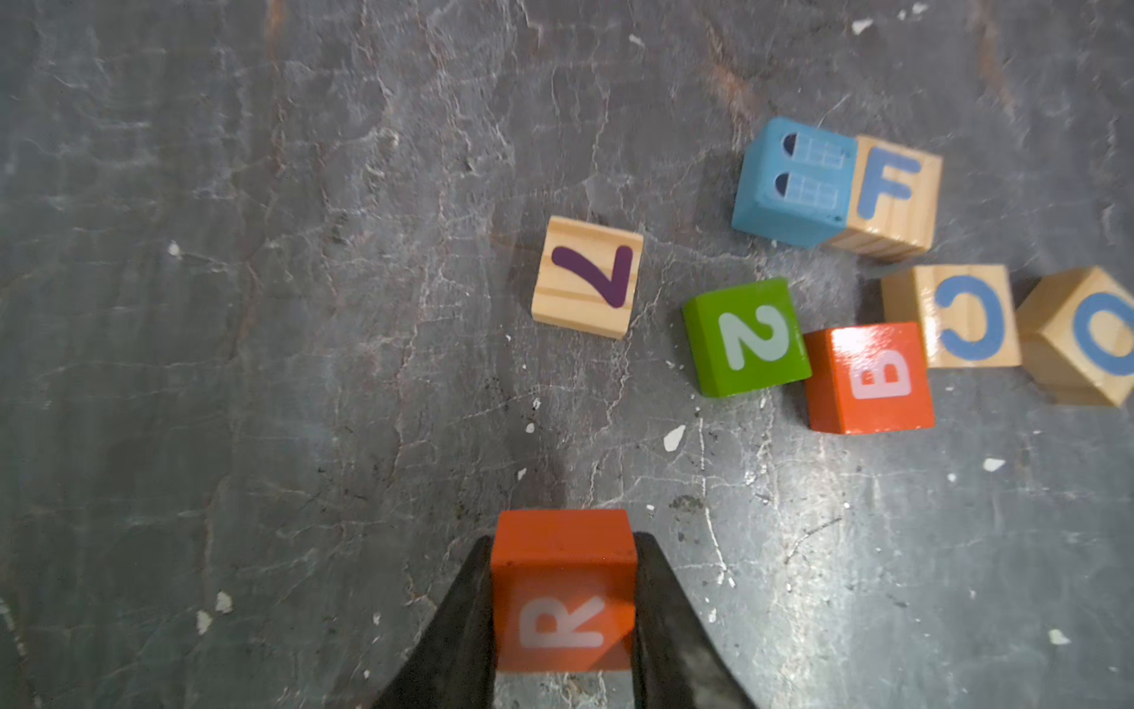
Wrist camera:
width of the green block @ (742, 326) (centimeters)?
Around 3.1 centimeters across.

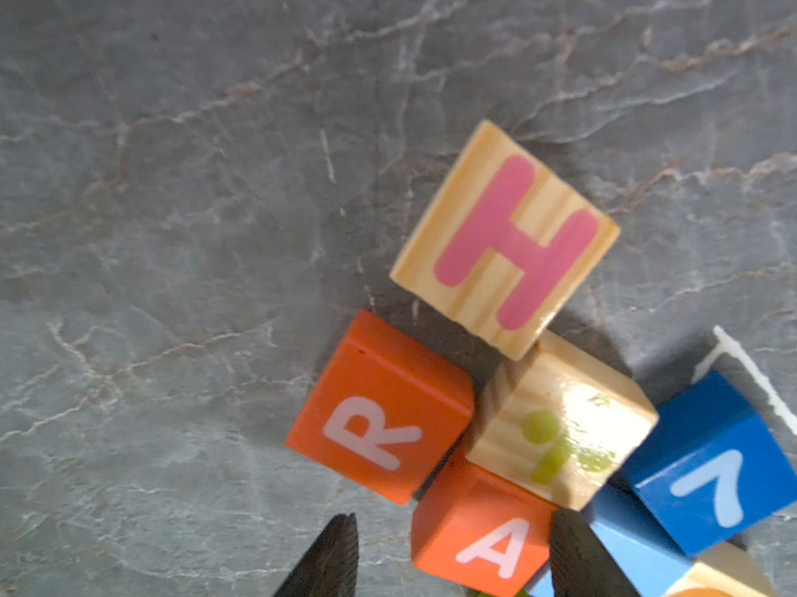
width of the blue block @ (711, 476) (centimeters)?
Around 2.9 centimeters across.

